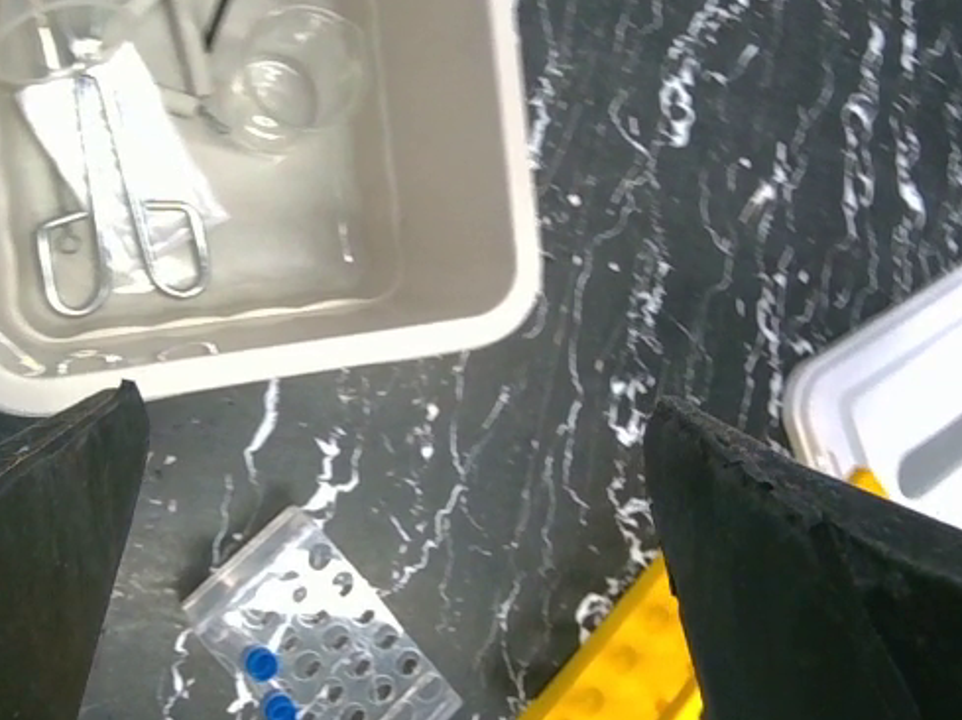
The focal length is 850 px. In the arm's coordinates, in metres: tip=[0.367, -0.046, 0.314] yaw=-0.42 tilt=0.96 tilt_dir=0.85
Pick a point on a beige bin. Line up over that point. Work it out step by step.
Beige bin: at (372, 246)
Going straight down, the gripper lands at: (222, 361)
Offset right in the image ≈ 0.102 m
Offset up in the image ≈ 0.051 m
Image right, in the arm's axes = (cos(yaw), sin(yaw)) = (cos(-0.42), sin(-0.42)) = (0.913, -0.408)
Image up, in the arm's axes = (-sin(yaw), cos(yaw)) = (0.408, 0.913)
Move = offset right × image right + offset up × image up = 0.102 × (0.913, -0.408) + 0.051 × (0.408, 0.913) = (0.114, 0.005) m
Goal = tip + move = (0.367, -0.046) + (0.114, 0.005) = (0.481, -0.041) m
Distance to move = √(0.114² + 0.005²) = 0.114 m
Lined up before the move (within 0.02 m)? 0.114 ≥ 0.02, so no
